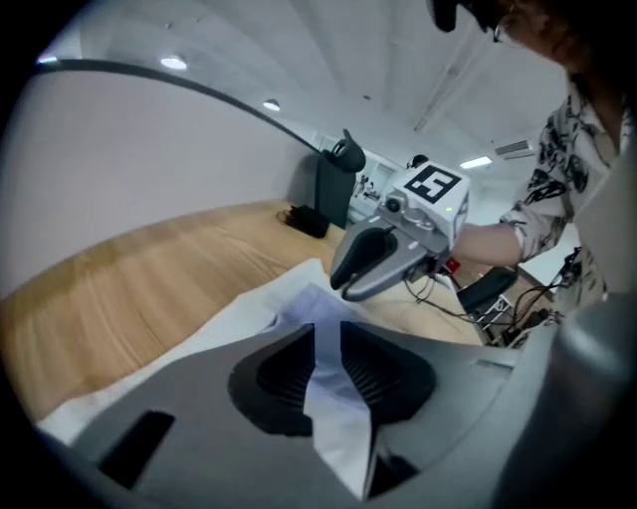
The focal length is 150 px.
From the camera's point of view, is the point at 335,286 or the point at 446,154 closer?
the point at 335,286

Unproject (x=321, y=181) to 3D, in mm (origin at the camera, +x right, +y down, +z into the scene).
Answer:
(-8, -296, 601)

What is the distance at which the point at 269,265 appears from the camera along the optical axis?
0.236 meters

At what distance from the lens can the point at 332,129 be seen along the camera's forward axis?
13.154 ft

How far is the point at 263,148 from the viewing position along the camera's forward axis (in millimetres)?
340

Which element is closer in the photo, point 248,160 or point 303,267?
point 303,267

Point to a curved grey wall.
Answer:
[149, 168]

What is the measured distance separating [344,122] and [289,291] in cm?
538.8

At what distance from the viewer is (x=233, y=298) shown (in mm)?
160

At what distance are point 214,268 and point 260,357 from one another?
18.0 centimetres

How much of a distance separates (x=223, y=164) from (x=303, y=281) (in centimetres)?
30.4

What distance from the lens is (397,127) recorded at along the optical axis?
3342mm

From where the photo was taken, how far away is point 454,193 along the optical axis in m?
0.124

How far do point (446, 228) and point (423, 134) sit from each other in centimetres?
520.8

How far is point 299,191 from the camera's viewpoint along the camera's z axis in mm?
669

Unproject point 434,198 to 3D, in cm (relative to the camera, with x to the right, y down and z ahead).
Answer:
(11.9, -5.7, 13.7)

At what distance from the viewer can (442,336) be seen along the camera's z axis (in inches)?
9.59
